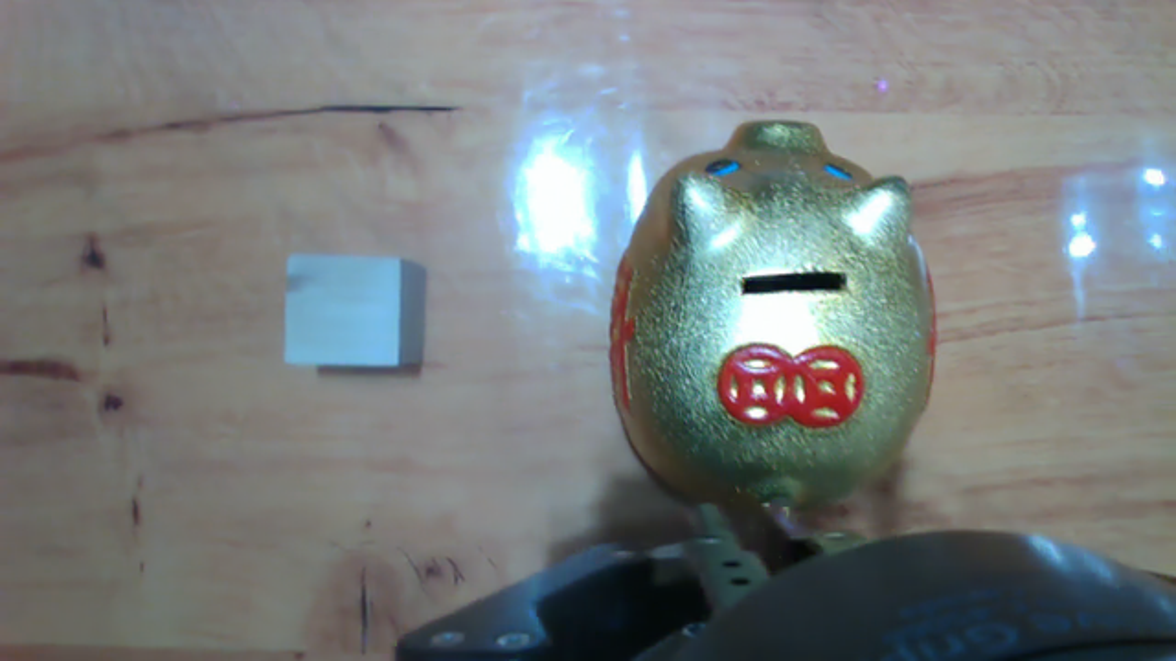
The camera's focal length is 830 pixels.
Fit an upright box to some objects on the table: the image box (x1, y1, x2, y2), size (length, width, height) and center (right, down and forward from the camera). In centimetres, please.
1. gold piggy bank: [610, 121, 935, 507], [14.8, 11.8, 12.4], [7.1, -1.0, 35.2] cm
2. white cube block: [285, 253, 424, 367], [5.5, 4.9, 4.9], [-10.6, -0.9, 39.5] cm

